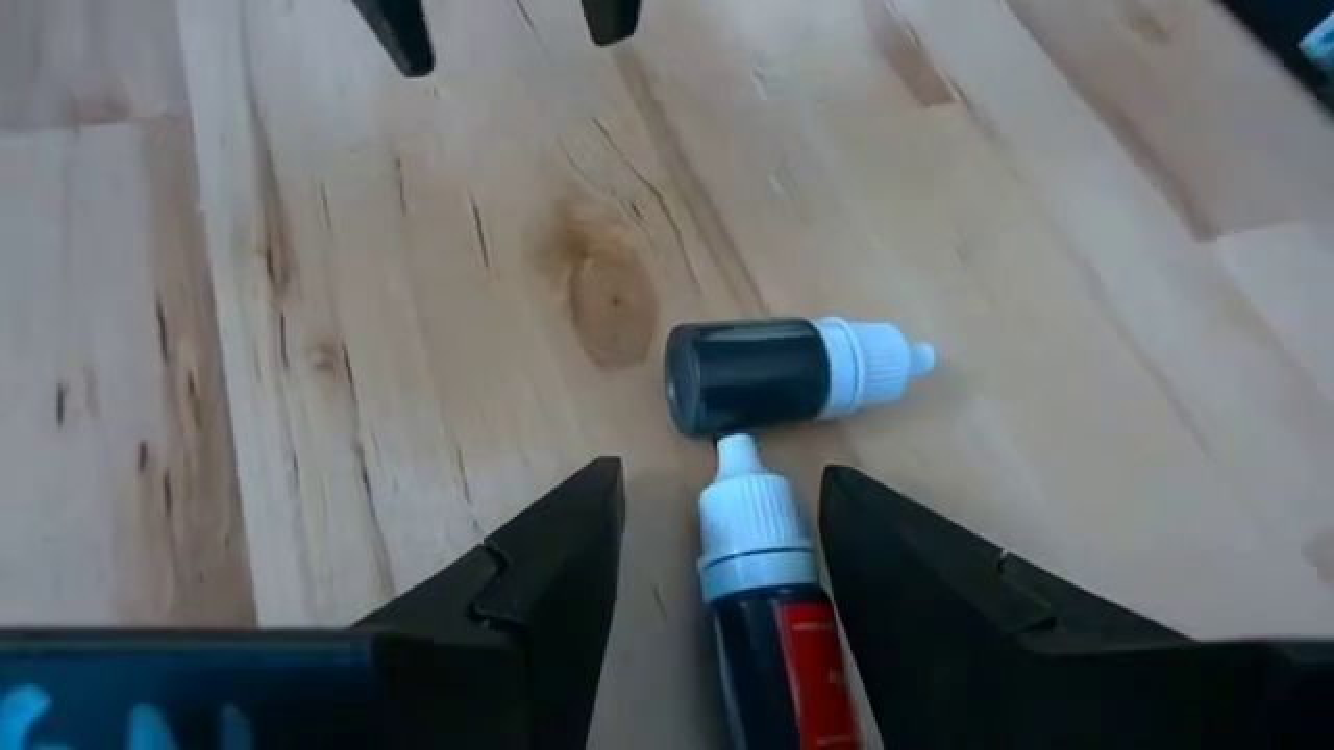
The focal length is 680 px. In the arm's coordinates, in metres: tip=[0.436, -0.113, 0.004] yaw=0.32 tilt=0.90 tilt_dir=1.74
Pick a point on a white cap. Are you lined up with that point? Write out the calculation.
White cap: at (878, 361)
Going straight down, the gripper lands at: (734, 498)
Offset right in the image ≈ 0.023 m
Offset up in the image ≈ 0.021 m
Image right, in the arm's axes = (cos(yaw), sin(yaw)) = (cos(0.32), sin(0.32)) = (0.949, 0.315)
Image up, in the arm's axes = (-sin(yaw), cos(yaw)) = (-0.315, 0.949)
Move = offset right × image right + offset up × image up = 0.023 × (0.949, 0.315) + 0.021 × (-0.315, 0.949) = (0.015, 0.027) m
Goal = tip + move = (0.436, -0.113) + (0.015, 0.027) = (0.451, -0.086) m
Length of the move = √(0.015² + 0.027²) = 0.031 m
Lined up (within 0.02 m)? 0.031 ≥ 0.02, so no
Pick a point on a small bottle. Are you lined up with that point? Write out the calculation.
Small bottle: at (766, 601)
Going straight down, the gripper lands at: (734, 498)
Offset right in the image ≈ 0.000 m
Offset up in the image ≈ -0.019 m
Image right, in the arm's axes = (cos(yaw), sin(yaw)) = (cos(0.32), sin(0.32)) = (0.949, 0.315)
Image up, in the arm's axes = (-sin(yaw), cos(yaw)) = (-0.315, 0.949)
Move = offset right × image right + offset up × image up = 0.000 × (0.949, 0.315) + (-0.019) × (-0.315, 0.949) = (0.006, -0.018) m
Goal = tip + move = (0.436, -0.113) + (0.006, -0.018) = (0.442, -0.131) m
Length of the move = √(0.006² + (-0.018)²) = 0.019 m
Lined up (within 0.02 m)? 0.019 < 0.02, so yes
